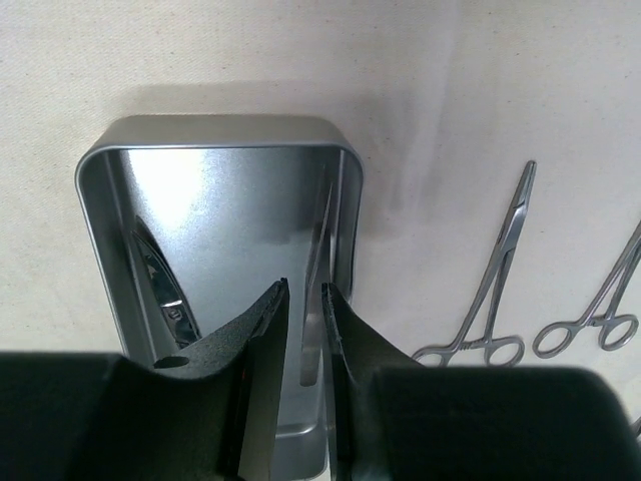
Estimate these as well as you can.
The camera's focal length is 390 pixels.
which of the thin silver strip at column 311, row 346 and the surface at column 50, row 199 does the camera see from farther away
thin silver strip at column 311, row 346

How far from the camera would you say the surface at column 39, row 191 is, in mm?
140

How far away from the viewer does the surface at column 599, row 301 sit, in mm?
225

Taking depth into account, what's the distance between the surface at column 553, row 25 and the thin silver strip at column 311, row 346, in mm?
173

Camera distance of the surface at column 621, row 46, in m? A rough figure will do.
0.15

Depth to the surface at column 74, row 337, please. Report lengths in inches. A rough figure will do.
7

